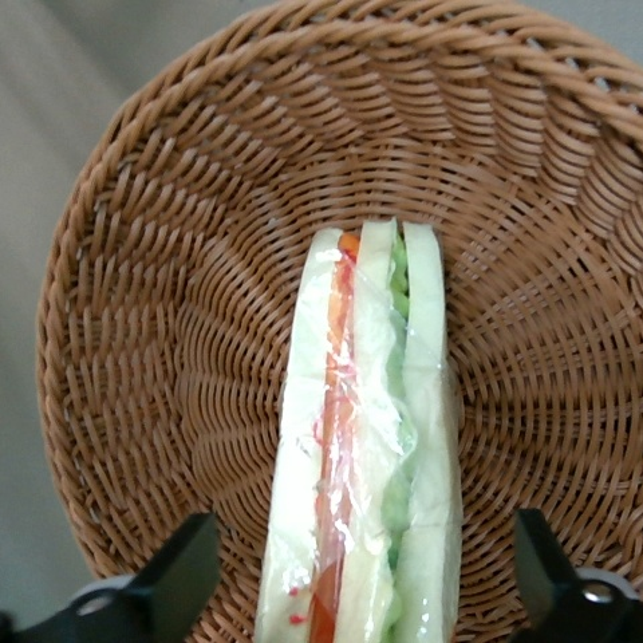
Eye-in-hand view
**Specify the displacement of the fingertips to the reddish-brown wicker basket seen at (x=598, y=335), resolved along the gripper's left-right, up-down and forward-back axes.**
right 8.9 centimetres, then up 4.3 centimetres, then forward 4.3 centimetres

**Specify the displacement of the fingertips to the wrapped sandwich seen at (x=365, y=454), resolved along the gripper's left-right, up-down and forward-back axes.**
right 0.1 centimetres, then up 1.4 centimetres, then back 0.2 centimetres

